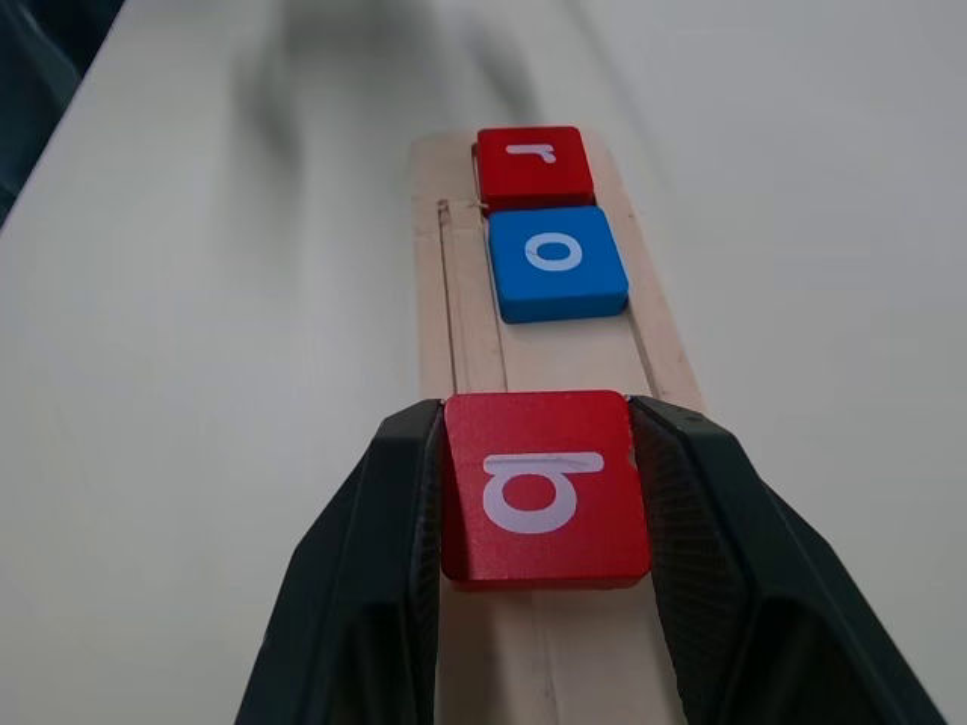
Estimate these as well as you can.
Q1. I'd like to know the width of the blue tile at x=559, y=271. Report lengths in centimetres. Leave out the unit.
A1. 2.9

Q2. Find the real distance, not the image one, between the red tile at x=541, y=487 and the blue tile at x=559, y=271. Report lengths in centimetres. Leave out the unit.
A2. 6.0

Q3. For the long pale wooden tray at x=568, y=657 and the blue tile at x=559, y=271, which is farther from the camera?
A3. blue tile

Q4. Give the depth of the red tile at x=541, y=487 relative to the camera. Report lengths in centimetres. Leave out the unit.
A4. 9.1

